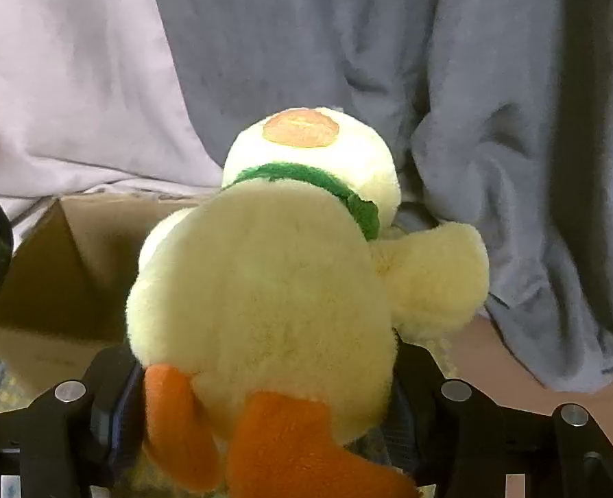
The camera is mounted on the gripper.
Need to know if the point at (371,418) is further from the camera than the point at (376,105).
no

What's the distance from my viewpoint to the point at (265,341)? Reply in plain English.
I'd say 8.3 centimetres.

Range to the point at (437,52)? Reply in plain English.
Somewhere near 28.2 centimetres.

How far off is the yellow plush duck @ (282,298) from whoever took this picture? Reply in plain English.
About 8.6 centimetres.

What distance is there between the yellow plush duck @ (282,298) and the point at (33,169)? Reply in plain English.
Looks like 45.5 centimetres.

